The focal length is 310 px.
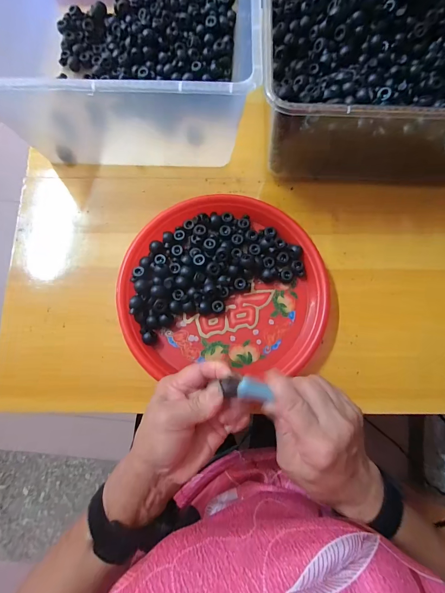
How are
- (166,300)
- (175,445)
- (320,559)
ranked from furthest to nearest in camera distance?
(166,300)
(175,445)
(320,559)

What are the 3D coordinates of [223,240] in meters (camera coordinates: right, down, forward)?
(0.002, -0.069, 0.380)

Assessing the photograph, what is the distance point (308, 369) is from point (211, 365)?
0.147m

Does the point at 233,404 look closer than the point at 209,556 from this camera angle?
No

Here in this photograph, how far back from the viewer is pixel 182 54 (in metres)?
0.426

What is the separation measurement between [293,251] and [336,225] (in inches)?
3.15

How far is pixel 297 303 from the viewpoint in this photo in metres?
0.378

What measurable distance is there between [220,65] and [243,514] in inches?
21.04

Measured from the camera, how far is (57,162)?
416 millimetres

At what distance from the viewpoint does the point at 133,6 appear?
1.439 feet

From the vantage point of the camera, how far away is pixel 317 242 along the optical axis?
394 millimetres

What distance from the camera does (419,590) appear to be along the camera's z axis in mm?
190

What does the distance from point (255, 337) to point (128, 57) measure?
1.387 feet

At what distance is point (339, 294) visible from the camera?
1.250 ft

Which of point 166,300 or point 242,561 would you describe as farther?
point 166,300

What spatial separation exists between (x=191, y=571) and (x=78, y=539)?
0.403 ft

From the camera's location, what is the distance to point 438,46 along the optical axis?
0.388 metres

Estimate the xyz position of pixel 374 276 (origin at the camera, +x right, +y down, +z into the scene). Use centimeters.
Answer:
(19.4, -2.6, 39.1)

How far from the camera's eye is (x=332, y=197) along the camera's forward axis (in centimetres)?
40.8

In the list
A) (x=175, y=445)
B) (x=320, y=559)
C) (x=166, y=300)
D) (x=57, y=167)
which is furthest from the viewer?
(x=57, y=167)

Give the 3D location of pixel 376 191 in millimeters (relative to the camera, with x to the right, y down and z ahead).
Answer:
(207, -141, 412)

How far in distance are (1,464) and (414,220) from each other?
1036 mm

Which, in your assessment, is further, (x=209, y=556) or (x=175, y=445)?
(x=175, y=445)
